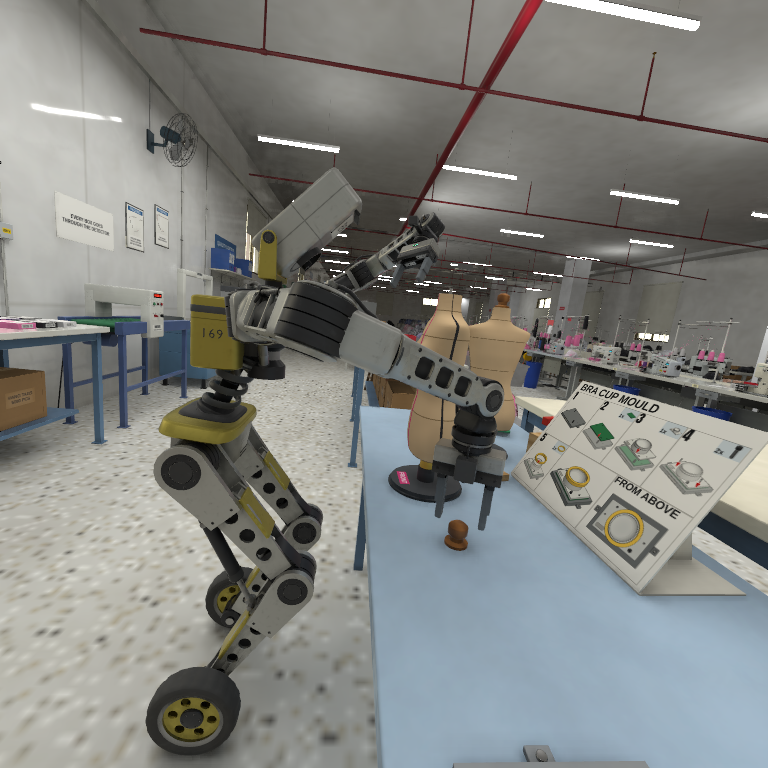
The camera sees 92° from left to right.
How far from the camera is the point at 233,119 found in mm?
5915

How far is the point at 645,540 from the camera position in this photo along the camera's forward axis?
1.920 ft

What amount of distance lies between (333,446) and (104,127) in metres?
3.516

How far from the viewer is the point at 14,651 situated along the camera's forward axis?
1088mm

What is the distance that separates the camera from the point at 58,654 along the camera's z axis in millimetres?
1093

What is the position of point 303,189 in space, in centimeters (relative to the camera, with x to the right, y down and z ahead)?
(-198.0, -478.4, 901.4)

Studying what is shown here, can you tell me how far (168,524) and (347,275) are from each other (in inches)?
58.82

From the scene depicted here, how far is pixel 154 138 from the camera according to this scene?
13.326 feet

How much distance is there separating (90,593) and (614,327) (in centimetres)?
1687.4

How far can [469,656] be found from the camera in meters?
0.419

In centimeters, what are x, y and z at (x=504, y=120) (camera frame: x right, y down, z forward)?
(167.8, -366.9, 510.3)

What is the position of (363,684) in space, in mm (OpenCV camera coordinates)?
(-62, 905, 1104)

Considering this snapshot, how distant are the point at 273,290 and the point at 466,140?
21.621 ft

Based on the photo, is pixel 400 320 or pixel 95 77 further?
pixel 400 320

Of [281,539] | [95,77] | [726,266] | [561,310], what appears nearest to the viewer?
[281,539]

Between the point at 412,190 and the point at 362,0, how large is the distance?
4.976m

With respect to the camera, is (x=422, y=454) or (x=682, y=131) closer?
(x=422, y=454)

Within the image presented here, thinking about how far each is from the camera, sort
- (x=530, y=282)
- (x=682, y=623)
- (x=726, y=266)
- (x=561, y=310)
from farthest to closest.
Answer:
1. (x=530, y=282)
2. (x=561, y=310)
3. (x=726, y=266)
4. (x=682, y=623)

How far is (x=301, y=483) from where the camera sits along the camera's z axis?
232.7 cm

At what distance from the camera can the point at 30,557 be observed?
57.53 inches

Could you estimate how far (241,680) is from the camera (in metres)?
1.077

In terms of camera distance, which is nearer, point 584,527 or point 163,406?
point 584,527

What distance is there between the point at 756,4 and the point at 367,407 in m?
4.764
